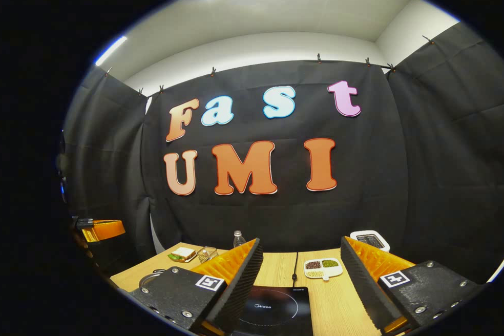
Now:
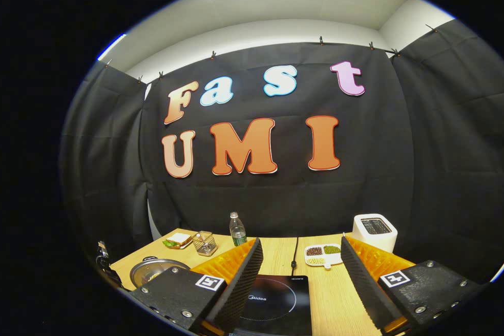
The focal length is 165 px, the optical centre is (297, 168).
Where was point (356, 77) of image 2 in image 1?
[352, 97]
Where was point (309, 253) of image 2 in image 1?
[308, 266]
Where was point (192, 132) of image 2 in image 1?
[194, 152]
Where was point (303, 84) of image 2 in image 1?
[301, 105]
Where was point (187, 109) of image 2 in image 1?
[188, 127]
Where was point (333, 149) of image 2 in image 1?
[330, 170]
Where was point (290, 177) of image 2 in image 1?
[289, 197]
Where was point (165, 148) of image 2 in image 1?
[167, 165]
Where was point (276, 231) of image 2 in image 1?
[277, 247]
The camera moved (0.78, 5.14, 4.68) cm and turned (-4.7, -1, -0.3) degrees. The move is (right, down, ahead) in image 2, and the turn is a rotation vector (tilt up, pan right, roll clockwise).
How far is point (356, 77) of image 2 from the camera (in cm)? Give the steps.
Match in image 1: (352, 97)
Lens distortion: too large to triangulate
Estimated depth ≈ 77.7 cm
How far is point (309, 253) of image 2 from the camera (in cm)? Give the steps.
Match in image 1: (308, 266)
Lens distortion: too large to triangulate
Estimated depth ≈ 56.6 cm
